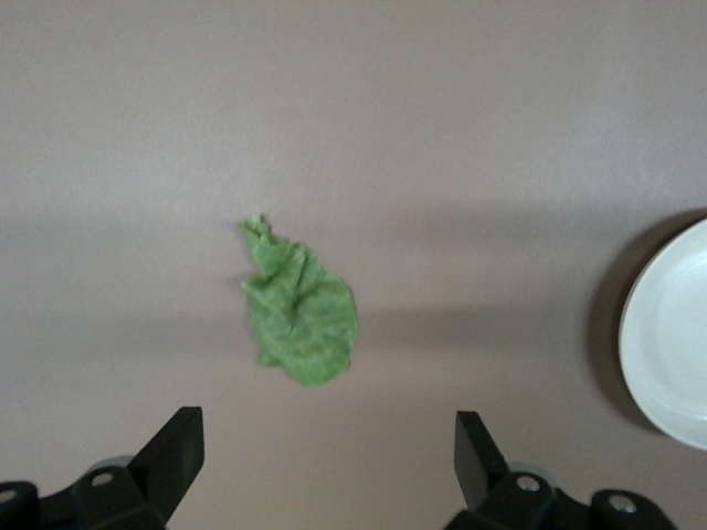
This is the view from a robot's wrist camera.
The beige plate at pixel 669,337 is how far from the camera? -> 13.5 inches
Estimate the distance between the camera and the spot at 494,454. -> 4.8 inches
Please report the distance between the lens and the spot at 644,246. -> 13.5 inches
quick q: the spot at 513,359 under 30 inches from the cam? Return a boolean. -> true
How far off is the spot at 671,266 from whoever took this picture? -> 13.0 inches
